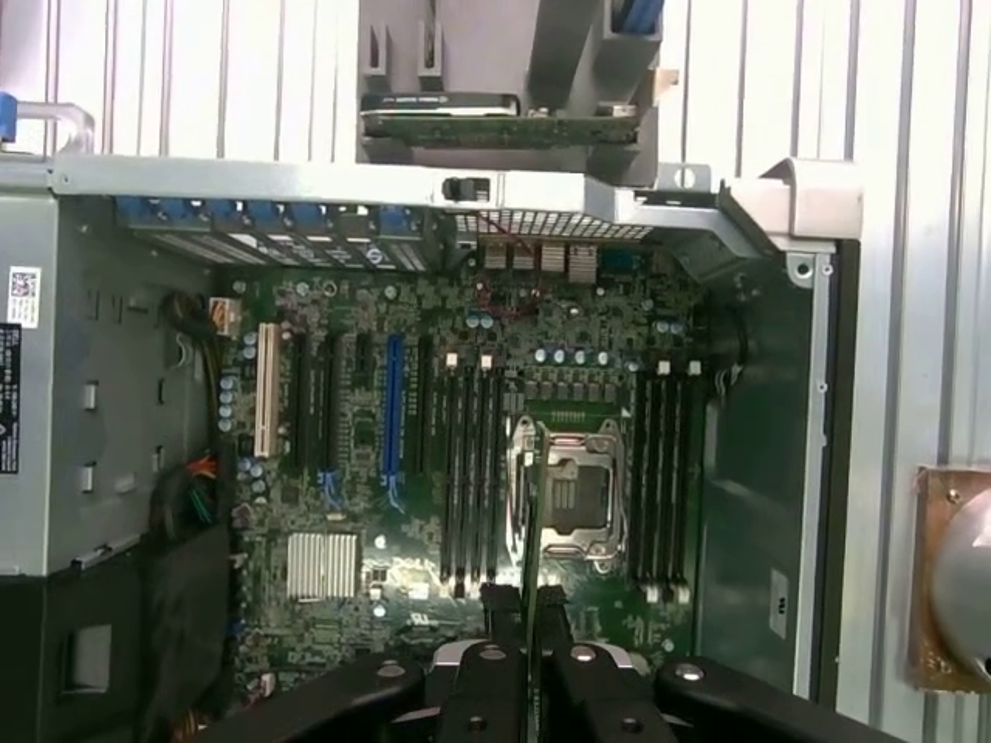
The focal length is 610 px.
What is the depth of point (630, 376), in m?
0.41
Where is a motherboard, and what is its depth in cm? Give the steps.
Location: (387, 395)
Edges: (238, 484), (697, 457)
Size in pixels = sqrt((697 - 238)^2 + (484 - 457)^2) = 460 px
True size ≈ 30.7 cm
Distance = focal length * true size / size in pixels = 610 * 30.7 / 460 = 40.7 cm
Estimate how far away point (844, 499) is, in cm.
25.8
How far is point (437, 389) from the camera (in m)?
0.41
